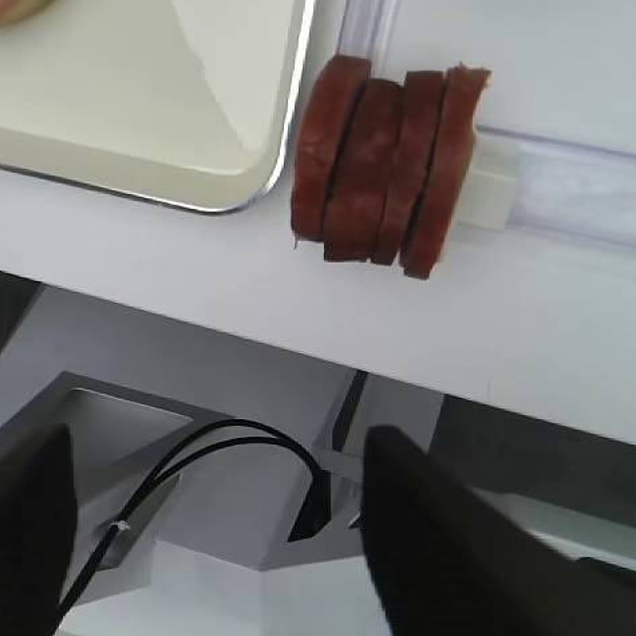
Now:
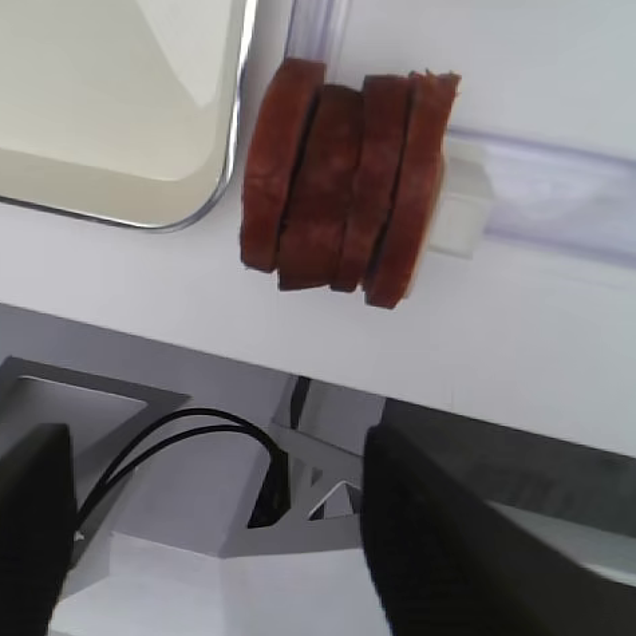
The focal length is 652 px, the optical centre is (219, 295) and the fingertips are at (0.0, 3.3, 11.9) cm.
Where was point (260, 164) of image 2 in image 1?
[310, 134]
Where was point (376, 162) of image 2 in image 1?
[414, 137]
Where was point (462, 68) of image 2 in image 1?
[493, 67]
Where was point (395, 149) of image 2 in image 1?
[431, 125]
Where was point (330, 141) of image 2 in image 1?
[373, 120]
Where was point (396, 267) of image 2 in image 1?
[431, 231]
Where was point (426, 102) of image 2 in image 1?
[459, 87]
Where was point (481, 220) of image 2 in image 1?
[510, 198]
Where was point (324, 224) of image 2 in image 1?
[367, 194]
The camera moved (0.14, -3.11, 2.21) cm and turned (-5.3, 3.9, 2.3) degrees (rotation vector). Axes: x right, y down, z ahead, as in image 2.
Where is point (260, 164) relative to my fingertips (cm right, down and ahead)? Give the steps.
Match in image 1: (310, 134)
Lens distortion: small
Corrected for the turn = (310, 134) rotated by (5.3, -3.9, -2.3) degrees = (259, 67)
Parallax in y = 67 - 164 = -97 px
Pixels from centre = 67 - 295 = -228 px
Depth = (focal length * move down - pixels from centre * move ahead) / parallax = (652 * (-3.11) - (-228) * 2.21) / (-97) = (-2027.72 - (-503.88)) / (-97) = -1523.84 / (-97) = 15.7 cm
Right of the camera = (x - centre x) * depth / focal length = (260 - 219) * 15.7 / 652 = 1.0 cm
Down from the camera = (y - centre y) * depth / focal length = (164 - 295) * 15.7 / 652 = -3.2 cm
Offset = (right, down, depth) - fingertips = (1.0, -3.2, 15.7) - (0.0, 3.3, 11.9) = (1.0, -6.5, 3.8) cm
Between the fingers? no
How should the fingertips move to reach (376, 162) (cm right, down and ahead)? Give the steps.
Match in image 1: (414, 137)
Lens distortion: small
Corrected for the turn = (414, 137) rotated by (5.3, -3.9, -2.3) degrees = (363, 68)
Parallax in y = 68 - 162 = -94 px
Pixels from centre = 68 - 295 = -227 px
Depth = (focal length * move down - pixels from centre * move ahead) / parallax = (652 * (-3.11) - (-227) * 2.21) / (-94) = (-2027.72 - (-501.67)) / (-94) = -1526.05 / (-94) = 16.2 cm
Right of the camera = (x - centre x) * depth / focal length = (376 - 219) * 16.2 / 652 = 3.9 cm
Down from the camera = (y - centre y) * depth / focal length = (162 - 295) * 16.2 / 652 = -3.3 cm
Offset = (right, down, depth) - fingertips = (3.9, -3.3, 16.2) - (0.0, 3.3, 11.9) = (3.9, -6.6, 4.3) cm
Between the fingers? no
